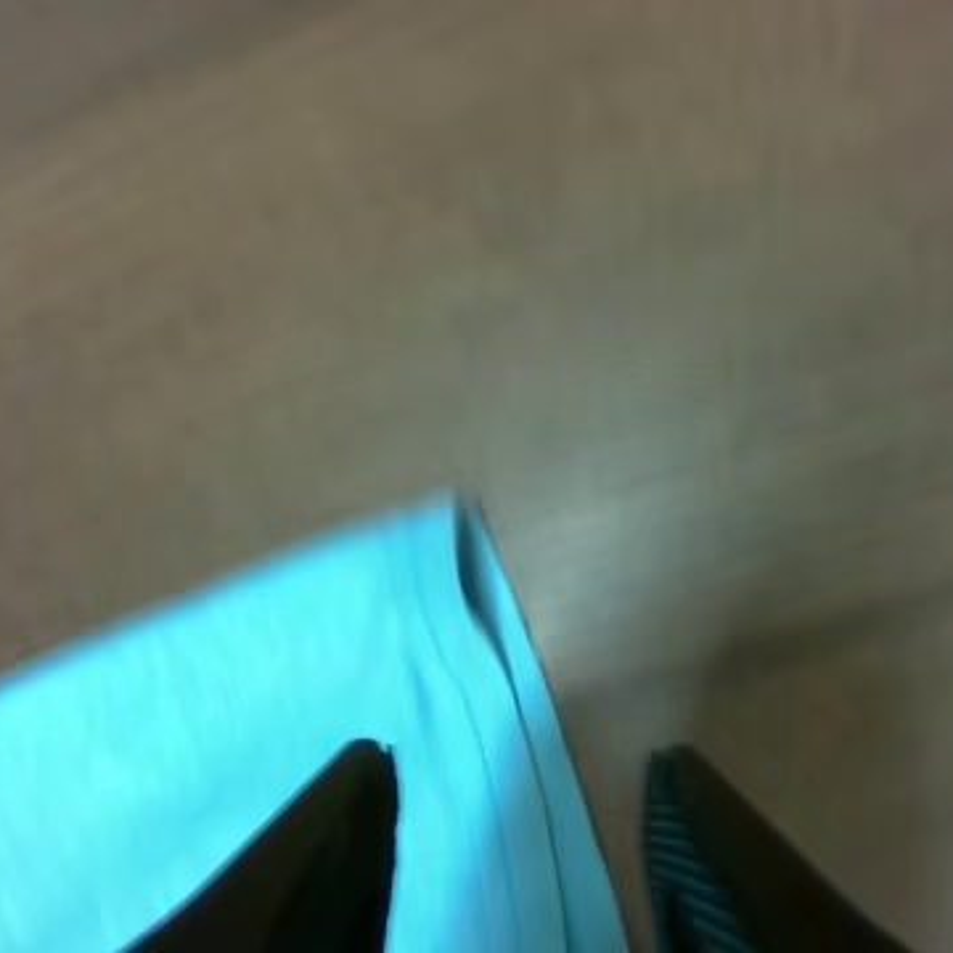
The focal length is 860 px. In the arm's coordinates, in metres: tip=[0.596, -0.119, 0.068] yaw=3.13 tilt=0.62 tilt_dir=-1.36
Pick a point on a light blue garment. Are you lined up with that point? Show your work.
Light blue garment: pixel (22, 824)
Going straight down, the gripper lands at: (575, 721)
Offset right in the picture ≈ -0.117 m
Offset up in the picture ≈ -0.024 m
Picture right, in the arm's axes = (cos(yaw), sin(yaw)) = (cos(3.13), sin(3.13)) = (-1.000, 0.012)
Picture up, in the arm's axes = (-sin(yaw), cos(yaw)) = (-0.012, -1.000)
Move = offset right × picture right + offset up × picture up = -0.117 × (-1.000, 0.012) + (-0.024) × (-0.012, -1.000) = (0.117, 0.023) m
Target = tip + move = (0.596, -0.119) + (0.117, 0.023) = (0.713, -0.096) m
Length of the move = √(0.117² + 0.023²) = 0.119 m
Lined up (within 0.02 m)? 0.119 ≥ 0.02, so no
